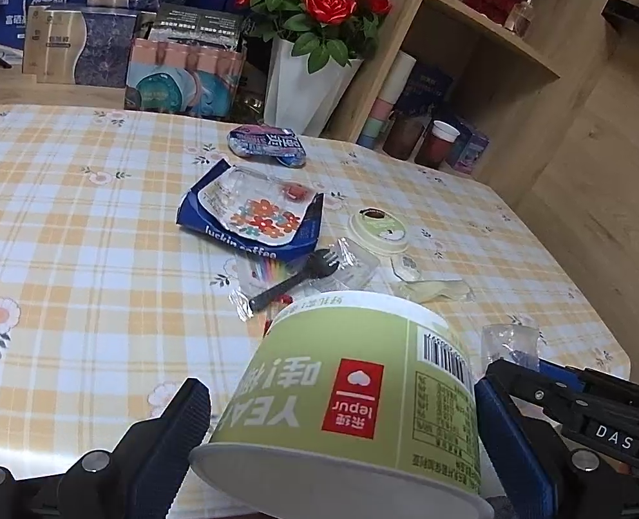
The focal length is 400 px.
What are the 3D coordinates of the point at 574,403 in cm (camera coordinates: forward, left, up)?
(16.1, -12.8, -7.2)

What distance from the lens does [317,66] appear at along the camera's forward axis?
22.71 inches

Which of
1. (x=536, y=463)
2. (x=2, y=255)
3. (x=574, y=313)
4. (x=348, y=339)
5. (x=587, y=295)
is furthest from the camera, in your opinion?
(x=587, y=295)

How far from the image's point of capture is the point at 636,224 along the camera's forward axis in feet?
2.156

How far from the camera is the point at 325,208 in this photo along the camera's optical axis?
0.544 meters

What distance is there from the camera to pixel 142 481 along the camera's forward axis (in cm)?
6.6

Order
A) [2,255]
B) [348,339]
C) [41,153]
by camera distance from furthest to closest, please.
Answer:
[41,153] → [2,255] → [348,339]

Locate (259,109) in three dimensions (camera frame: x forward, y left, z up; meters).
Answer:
(0.810, 0.132, 0.324)

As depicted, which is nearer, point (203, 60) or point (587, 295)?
point (203, 60)

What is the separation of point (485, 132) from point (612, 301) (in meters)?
0.542

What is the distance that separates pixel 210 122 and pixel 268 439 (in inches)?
25.56

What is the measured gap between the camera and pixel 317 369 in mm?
87

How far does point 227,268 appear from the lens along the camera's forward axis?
1.288 ft

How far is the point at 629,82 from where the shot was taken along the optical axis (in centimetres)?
65.1

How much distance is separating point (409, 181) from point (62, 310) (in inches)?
24.70

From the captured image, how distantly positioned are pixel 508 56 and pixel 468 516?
42.81 inches

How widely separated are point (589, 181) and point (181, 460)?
0.997 metres

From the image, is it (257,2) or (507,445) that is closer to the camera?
(507,445)

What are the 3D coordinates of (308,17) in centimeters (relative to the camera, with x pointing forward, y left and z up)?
(56.3, 2.3, 39.6)

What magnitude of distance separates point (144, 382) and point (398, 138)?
759 millimetres

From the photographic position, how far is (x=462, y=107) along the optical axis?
1036mm

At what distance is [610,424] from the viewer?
0.451ft

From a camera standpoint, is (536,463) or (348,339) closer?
(536,463)
